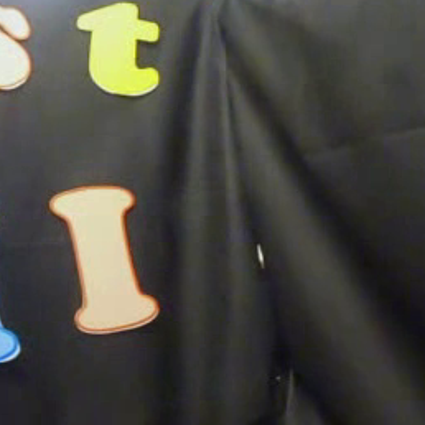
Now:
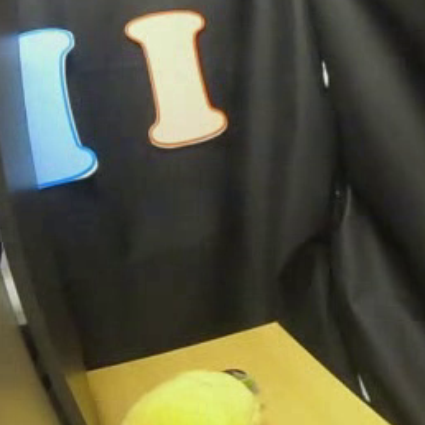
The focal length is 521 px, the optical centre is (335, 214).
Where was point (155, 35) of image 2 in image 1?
[81, 211]
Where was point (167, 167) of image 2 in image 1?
[96, 351]
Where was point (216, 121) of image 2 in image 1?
[146, 307]
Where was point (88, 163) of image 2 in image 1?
[9, 347]
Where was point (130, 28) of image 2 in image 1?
[55, 203]
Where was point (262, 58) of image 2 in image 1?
[195, 236]
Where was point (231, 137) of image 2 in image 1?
[163, 322]
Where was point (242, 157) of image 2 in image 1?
[176, 341]
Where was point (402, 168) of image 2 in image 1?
[344, 350]
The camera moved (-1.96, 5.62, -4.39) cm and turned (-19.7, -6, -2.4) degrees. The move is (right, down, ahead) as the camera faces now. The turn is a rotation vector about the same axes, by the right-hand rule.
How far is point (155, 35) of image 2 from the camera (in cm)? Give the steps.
In image 1: (81, 211)
Lens distortion: too large to triangulate
Estimated depth ≈ 90.9 cm
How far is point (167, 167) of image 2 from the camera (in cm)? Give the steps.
In image 1: (96, 351)
Lens distortion: too large to triangulate
Estimated depth ≈ 96.1 cm
